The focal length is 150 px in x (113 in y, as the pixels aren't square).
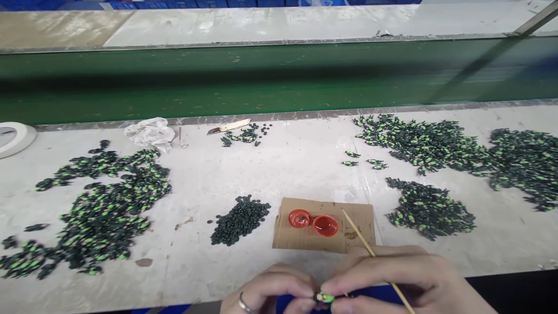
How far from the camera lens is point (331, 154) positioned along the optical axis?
1.040 feet

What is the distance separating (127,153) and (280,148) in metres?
0.325

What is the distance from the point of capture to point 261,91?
422 mm

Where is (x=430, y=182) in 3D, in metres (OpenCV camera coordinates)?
(0.300, 0.066, 0.280)

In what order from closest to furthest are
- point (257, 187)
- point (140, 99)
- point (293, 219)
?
point (293, 219) < point (257, 187) < point (140, 99)

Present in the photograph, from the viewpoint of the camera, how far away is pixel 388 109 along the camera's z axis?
0.365 meters

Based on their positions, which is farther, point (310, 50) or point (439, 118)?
point (310, 50)

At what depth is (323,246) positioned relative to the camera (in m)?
0.243

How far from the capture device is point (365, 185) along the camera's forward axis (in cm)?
28.5

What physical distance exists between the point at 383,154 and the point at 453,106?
0.943ft

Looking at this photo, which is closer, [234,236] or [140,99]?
[234,236]

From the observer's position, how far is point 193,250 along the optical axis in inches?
10.26

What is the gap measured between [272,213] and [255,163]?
13.2 cm

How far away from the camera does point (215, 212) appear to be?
0.281 meters

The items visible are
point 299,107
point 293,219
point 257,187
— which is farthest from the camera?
point 299,107

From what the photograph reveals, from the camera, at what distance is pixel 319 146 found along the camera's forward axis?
327 mm

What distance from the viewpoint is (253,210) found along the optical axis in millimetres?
274

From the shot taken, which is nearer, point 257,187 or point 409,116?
point 257,187

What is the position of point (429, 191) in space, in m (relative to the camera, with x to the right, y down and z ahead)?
(0.282, 0.085, 0.264)

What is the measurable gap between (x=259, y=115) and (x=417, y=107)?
16.14 inches

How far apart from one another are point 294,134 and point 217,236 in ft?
0.956

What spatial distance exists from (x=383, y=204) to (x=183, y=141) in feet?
1.455

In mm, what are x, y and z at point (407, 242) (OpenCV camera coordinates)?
(213, 188, 239)
